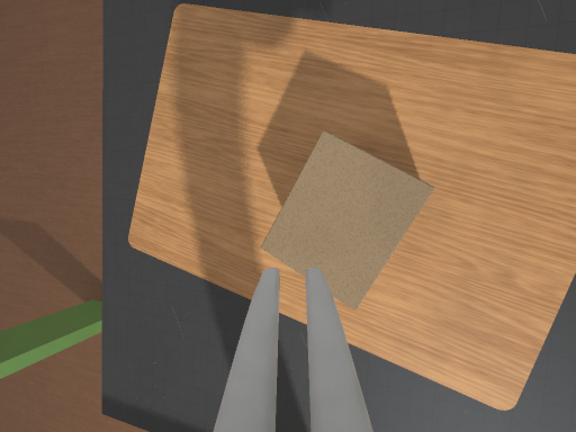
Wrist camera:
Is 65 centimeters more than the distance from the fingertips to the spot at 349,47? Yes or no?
Yes

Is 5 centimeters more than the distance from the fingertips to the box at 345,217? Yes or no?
No

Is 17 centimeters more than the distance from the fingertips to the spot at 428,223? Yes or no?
No

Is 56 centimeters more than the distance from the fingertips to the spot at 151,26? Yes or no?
Yes

